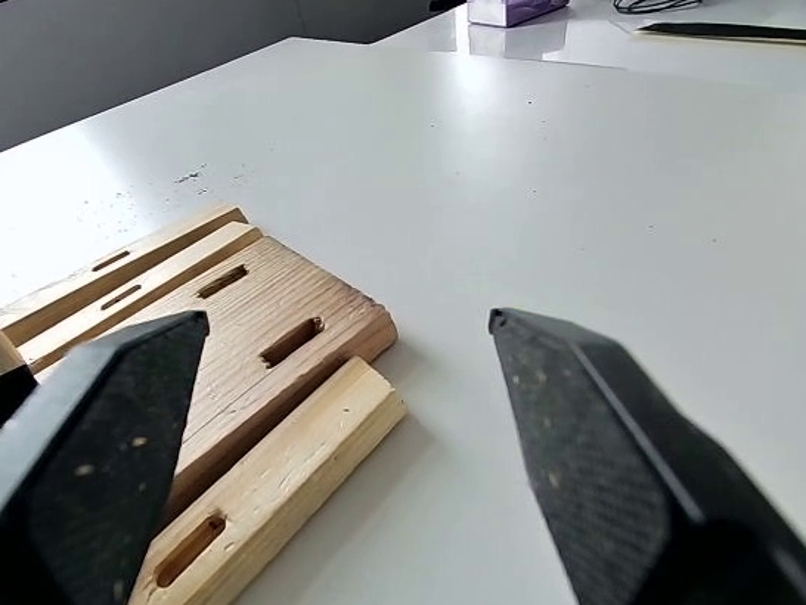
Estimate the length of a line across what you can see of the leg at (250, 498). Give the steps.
Real size: about 3.6 cm
Opposite edges: (225, 474), (291, 536)
Apparent size = sqrt((291 - 225)^2 + (536 - 474)^2) = 91 px
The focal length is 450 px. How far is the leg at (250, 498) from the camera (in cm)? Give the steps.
Depth = focal length * real size / apparent size = 450 * 3.6 / 91 = 17.8 cm
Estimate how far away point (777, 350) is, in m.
0.20
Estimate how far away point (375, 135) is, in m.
0.48
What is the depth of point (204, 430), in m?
0.20
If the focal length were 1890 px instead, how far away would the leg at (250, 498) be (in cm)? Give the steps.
Depth = focal length * real size / apparent size = 1890 * 3.6 / 91 = 74.8 cm
